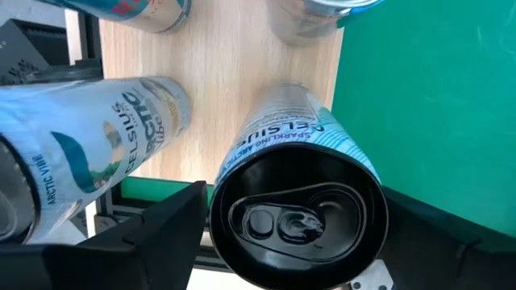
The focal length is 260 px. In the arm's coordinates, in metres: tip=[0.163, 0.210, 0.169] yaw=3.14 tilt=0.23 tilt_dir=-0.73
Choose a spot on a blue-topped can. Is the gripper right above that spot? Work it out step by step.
Blue-topped can: pixel (156, 16)
Spot straight below the gripper: (284, 193)
Gap right in the image: about -0.088 m
Gap up in the image: about 0.091 m
Image right, in the arm's axes = (cos(yaw), sin(yaw)) = (cos(3.14), sin(3.14)) = (-1.000, 0.002)
Image up, in the arm's axes = (-sin(yaw), cos(yaw)) = (-0.002, -1.000)
Move = gap right * image right + gap up * image up = -0.088 * (-1.000, 0.002) + 0.091 * (-0.002, -1.000) = (0.088, -0.091) m
Target = tip + move = (0.163, 0.210) + (0.088, -0.091) = (0.251, 0.119) m
Distance to move = sqrt(0.088^2 + (-0.091)^2) = 0.127 m
Lined up (within 0.02 m)? 0.127 >= 0.02, so no
